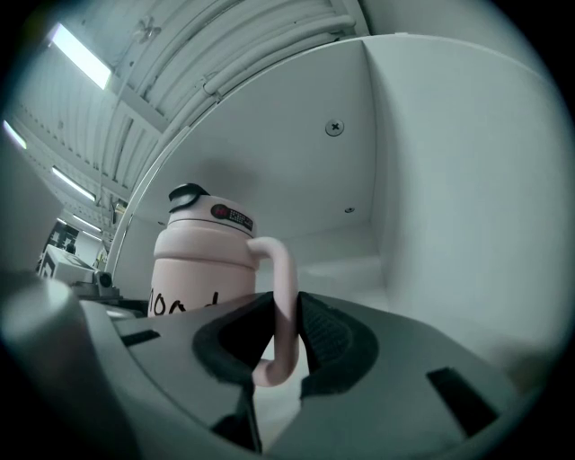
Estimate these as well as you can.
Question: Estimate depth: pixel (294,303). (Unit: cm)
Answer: It's about 9.0 cm away.

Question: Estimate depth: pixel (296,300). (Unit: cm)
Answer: It's about 9.1 cm away.

